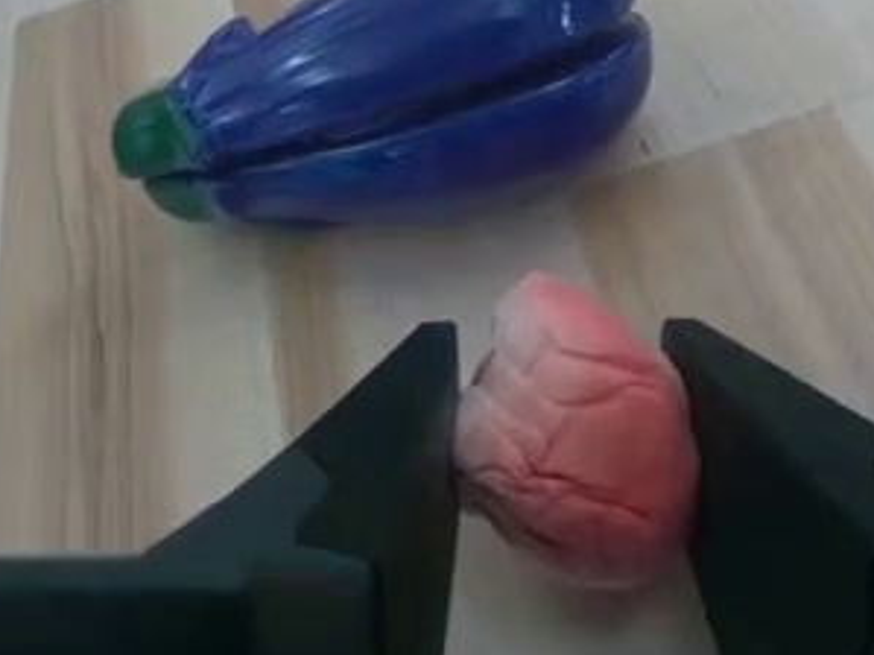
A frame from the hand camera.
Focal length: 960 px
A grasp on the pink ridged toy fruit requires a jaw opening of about 0.9 in.
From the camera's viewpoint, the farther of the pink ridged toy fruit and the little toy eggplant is the little toy eggplant.
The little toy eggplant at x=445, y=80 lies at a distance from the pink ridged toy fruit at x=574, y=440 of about 1.8 in.
